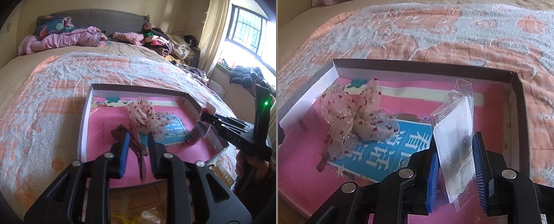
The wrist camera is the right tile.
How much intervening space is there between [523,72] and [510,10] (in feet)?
1.24

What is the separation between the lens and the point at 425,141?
19.5 centimetres

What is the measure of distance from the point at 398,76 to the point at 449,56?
10.7 cm

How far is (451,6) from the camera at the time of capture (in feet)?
1.75

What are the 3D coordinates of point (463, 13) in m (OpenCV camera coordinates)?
(0.133, -0.293, 0.495)

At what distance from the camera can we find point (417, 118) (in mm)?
224

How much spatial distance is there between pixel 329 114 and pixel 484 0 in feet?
2.36

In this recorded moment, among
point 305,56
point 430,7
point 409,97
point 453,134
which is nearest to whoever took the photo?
point 453,134

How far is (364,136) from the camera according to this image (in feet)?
0.63

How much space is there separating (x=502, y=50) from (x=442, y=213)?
30.4cm

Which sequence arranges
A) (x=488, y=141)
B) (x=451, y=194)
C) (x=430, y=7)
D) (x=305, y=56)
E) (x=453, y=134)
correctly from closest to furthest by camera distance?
(x=453, y=134) → (x=451, y=194) → (x=488, y=141) → (x=305, y=56) → (x=430, y=7)

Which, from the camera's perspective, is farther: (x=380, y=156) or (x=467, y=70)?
(x=467, y=70)

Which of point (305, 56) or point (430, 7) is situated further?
point (430, 7)

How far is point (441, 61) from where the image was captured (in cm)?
30.5

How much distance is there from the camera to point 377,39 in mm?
425

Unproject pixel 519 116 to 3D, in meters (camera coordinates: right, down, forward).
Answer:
(0.101, 0.007, 0.167)

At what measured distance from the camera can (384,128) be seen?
0.19m

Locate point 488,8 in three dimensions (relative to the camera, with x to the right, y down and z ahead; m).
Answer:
(0.220, -0.331, 0.505)

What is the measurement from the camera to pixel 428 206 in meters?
0.07

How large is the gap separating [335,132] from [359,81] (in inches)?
5.26

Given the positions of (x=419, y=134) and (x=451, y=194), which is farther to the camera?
(x=419, y=134)

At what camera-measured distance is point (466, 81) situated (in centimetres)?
23.7

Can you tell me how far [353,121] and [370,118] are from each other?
0.065 feet
